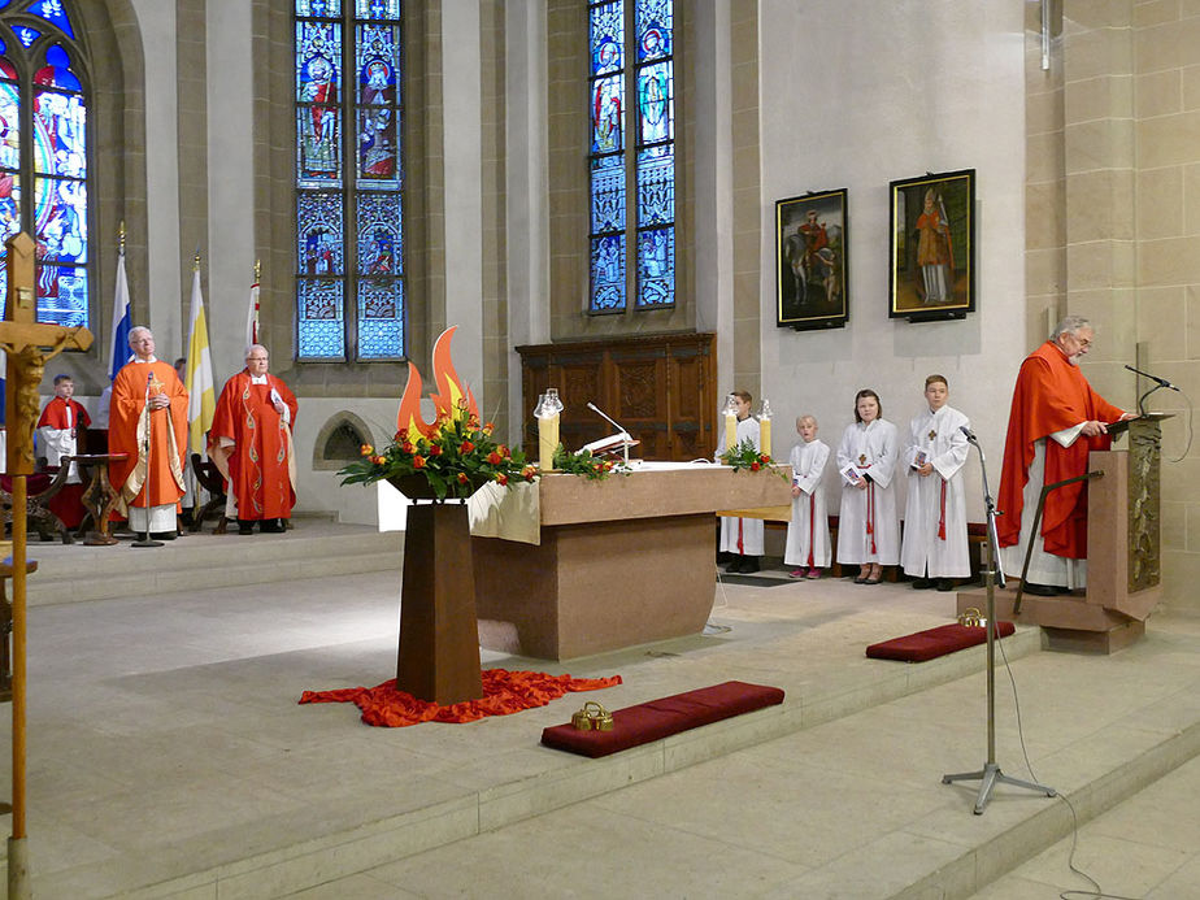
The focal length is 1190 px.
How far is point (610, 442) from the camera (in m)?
6.646
